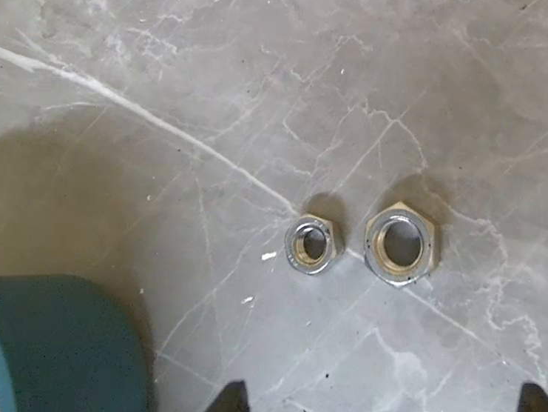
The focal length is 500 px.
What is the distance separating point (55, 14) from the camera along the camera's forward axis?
0.256 m

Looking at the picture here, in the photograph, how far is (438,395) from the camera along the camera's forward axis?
17.2 centimetres

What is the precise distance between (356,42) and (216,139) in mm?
69

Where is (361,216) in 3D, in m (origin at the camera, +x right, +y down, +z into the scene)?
(0.033, 0.003, 0.184)

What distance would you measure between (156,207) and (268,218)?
0.171 ft

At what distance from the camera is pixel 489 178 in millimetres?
164

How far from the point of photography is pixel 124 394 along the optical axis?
0.677ft

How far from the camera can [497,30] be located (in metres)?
0.163

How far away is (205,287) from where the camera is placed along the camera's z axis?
0.698ft

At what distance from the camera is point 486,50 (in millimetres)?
164

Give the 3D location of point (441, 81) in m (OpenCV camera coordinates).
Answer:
(0.062, -0.043, 0.172)

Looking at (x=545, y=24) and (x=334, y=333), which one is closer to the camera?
(x=545, y=24)

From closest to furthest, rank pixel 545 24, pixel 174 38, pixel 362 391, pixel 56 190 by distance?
pixel 545 24 < pixel 362 391 < pixel 174 38 < pixel 56 190

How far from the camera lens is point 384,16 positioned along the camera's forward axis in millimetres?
181

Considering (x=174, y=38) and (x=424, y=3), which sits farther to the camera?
(x=174, y=38)

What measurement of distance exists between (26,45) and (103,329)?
14.0 centimetres

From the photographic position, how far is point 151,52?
0.753 feet

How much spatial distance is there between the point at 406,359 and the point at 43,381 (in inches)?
4.49

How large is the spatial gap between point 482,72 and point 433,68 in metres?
0.018

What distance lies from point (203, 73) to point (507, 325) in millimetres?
151

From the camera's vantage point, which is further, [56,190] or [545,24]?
[56,190]

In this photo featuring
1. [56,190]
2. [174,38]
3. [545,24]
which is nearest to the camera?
[545,24]

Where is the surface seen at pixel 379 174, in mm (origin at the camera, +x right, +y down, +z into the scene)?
(40, -11, 182)
